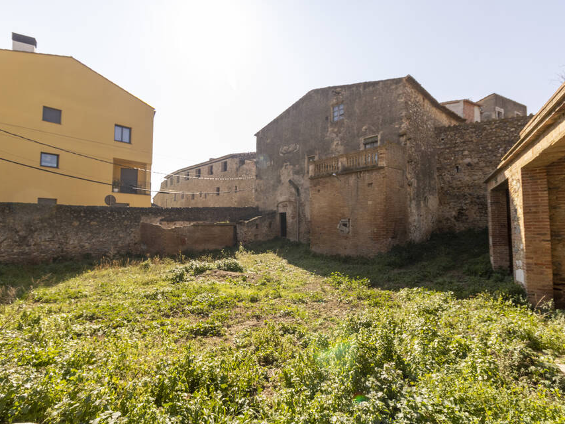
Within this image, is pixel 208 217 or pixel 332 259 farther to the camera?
pixel 208 217

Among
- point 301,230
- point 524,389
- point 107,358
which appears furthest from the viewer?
point 301,230

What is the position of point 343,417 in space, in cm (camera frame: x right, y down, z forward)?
(55, 186, 247)

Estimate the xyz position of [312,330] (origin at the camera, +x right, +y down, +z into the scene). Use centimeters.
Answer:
(57, 226, 523)

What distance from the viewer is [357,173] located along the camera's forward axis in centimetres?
1224

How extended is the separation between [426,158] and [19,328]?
16.9 metres

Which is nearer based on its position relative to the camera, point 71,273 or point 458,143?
point 71,273

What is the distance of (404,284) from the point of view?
8.50m

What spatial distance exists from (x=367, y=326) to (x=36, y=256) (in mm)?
14027

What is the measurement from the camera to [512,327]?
4076 mm

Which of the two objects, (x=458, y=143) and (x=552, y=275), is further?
(x=458, y=143)

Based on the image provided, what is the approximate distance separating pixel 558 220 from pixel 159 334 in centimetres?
840

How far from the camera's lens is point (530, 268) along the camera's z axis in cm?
585

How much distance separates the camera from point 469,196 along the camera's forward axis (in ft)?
48.7

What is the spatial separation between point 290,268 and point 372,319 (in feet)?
22.3

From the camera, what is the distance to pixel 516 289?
20.3ft

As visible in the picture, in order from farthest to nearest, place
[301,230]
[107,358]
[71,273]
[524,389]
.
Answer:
[301,230]
[71,273]
[107,358]
[524,389]

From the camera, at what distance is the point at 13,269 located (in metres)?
10.5

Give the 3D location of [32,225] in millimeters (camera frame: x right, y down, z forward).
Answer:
(-10810, 586, 11887)

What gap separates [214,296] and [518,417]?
6.10 m

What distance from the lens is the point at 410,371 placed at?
133 inches

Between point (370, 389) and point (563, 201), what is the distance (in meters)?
6.09

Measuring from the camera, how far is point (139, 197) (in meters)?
21.4
